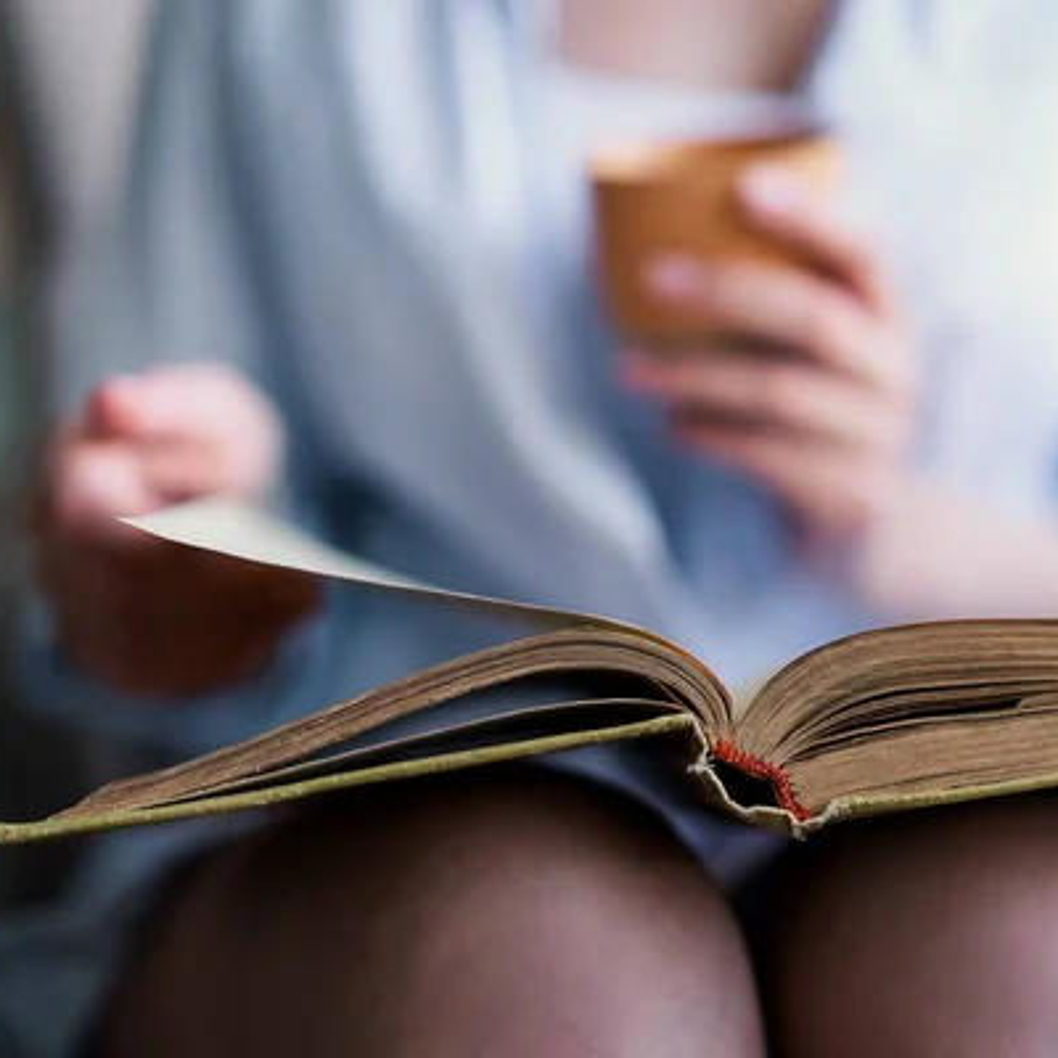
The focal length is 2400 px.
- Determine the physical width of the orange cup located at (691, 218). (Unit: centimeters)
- Roughly 8.0 cm.
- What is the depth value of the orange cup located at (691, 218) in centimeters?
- Roughly 72.7 cm.
